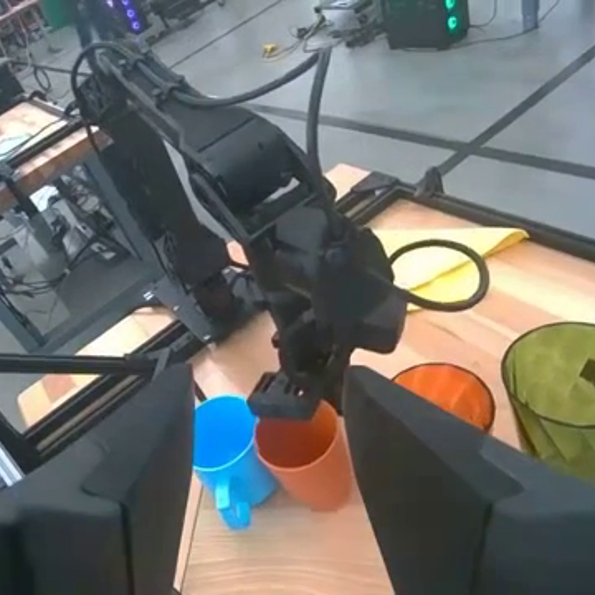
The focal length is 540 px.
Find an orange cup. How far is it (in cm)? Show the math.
Pixel: (442, 382)
Endpoints: (414, 367), (493, 411)
Span in pixels = sqrt((493 - 414)^2 + (411 - 367)^2) = 90 px
Real span: about 7.5 cm
Depth = focal length * real span / span in pixels = 540 * 7.5 / 90 = 45.0 cm
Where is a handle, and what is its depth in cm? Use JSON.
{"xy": [233, 506], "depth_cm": 51.4}
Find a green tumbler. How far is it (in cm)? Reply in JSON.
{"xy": [579, 374], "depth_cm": 39.4}
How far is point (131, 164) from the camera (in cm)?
62.5
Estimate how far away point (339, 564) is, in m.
0.488
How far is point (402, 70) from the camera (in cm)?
351.8
